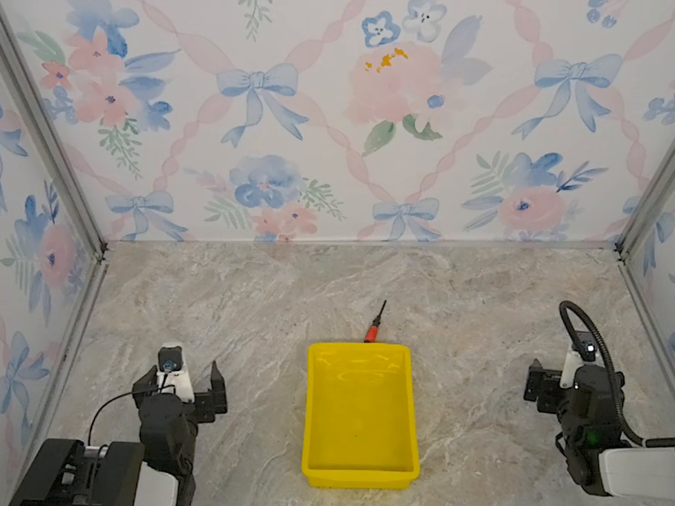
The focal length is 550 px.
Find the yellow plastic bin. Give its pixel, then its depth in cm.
(360, 426), 95.5 cm
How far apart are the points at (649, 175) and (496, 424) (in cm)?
61.1
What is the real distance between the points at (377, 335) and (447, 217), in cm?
33.0
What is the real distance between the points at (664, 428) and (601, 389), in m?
0.35
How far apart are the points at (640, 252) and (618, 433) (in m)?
0.64
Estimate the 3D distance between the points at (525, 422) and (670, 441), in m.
0.33
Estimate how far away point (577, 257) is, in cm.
120.7
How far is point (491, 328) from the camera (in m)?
1.09
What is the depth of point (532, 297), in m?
1.14
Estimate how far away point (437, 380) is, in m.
1.01
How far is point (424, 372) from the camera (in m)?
1.02
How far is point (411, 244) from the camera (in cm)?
124.8
